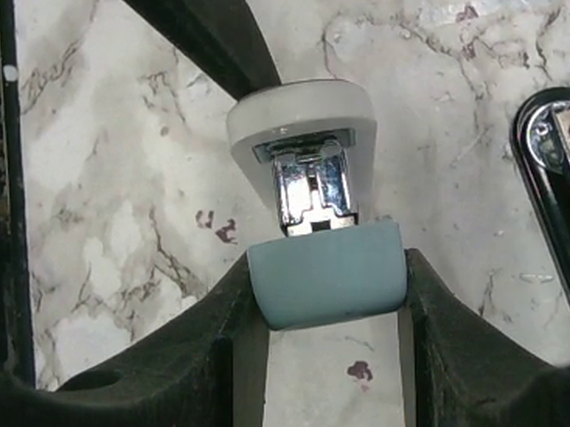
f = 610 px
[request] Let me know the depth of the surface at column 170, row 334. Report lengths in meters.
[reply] 0.097 m
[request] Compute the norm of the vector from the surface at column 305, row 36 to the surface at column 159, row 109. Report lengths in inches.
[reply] 2.9 in
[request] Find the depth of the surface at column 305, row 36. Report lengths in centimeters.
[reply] 26.4 cm
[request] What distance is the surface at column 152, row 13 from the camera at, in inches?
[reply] 4.1 in
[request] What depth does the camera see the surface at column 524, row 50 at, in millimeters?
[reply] 236 mm
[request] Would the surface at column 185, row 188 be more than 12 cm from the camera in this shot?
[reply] yes
